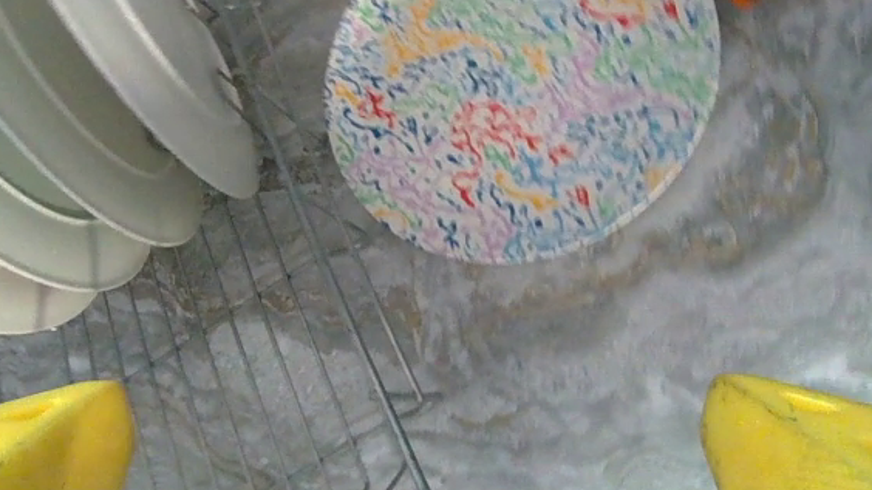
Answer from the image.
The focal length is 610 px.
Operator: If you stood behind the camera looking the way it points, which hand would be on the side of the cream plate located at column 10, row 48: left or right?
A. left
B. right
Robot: A. left
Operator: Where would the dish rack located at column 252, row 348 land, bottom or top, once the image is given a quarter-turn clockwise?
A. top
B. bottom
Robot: A. top
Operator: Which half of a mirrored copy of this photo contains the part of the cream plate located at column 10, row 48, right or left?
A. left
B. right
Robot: B. right
